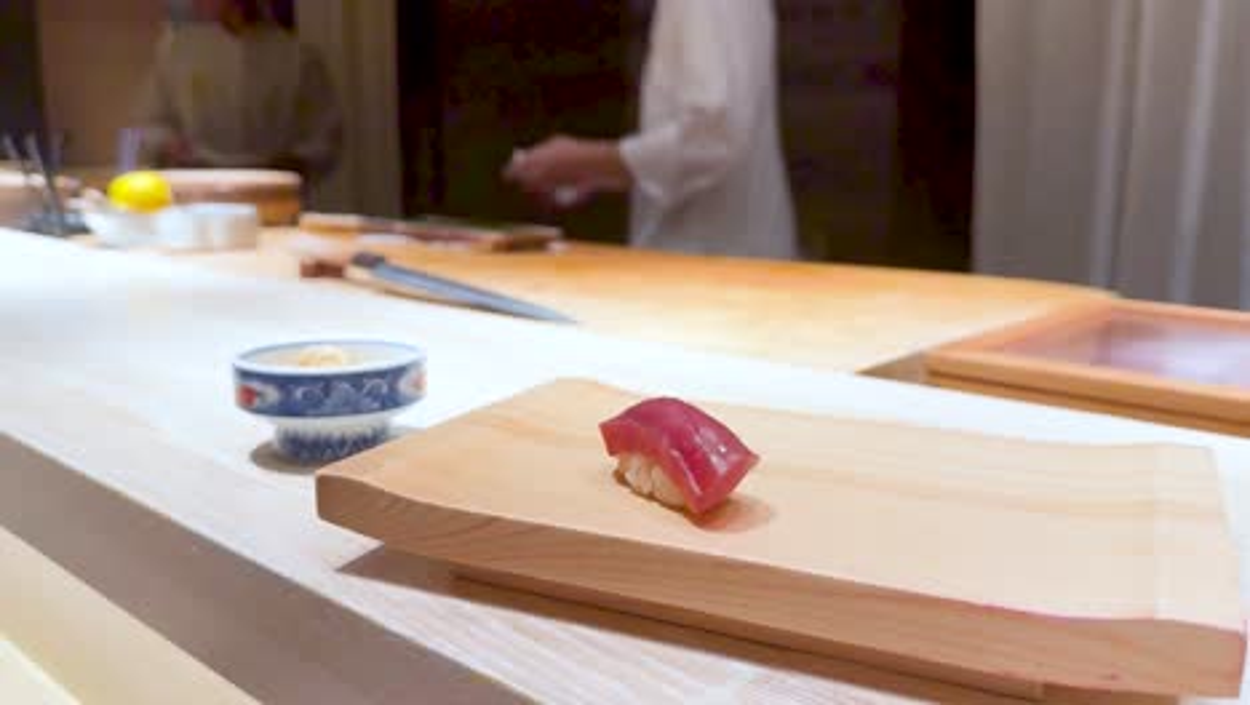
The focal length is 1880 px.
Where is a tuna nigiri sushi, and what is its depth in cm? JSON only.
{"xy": [677, 455], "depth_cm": 75.0}
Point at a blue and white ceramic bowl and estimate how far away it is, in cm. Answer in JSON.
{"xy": [329, 393], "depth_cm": 84.4}
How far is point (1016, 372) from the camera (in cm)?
109.8
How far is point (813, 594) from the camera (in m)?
0.71
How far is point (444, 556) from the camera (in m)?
0.76
